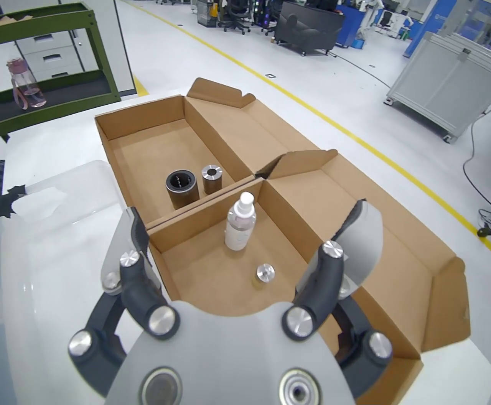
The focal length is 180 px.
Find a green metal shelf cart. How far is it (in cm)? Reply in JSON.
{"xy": [57, 23], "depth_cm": 56.5}
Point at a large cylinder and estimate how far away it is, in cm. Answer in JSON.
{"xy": [181, 189], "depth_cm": 29.7}
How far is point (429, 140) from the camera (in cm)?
199.1
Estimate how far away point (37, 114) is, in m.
0.725
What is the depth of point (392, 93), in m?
2.314
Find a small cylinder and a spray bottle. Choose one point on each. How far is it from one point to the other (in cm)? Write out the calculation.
Small cylinder: at (211, 179), depth ~ 34.3 cm
Spray bottle: at (238, 229), depth ~ 25.4 cm
Difference in the image plane ~ 9.2 cm
Depth difference = 34.3 - 25.4 = 8.9 cm
Total distance = sqrt(difference in the image plane**2 + depth difference**2) = sqrt(9.2**2 + 8.9**2) = 12.8 cm
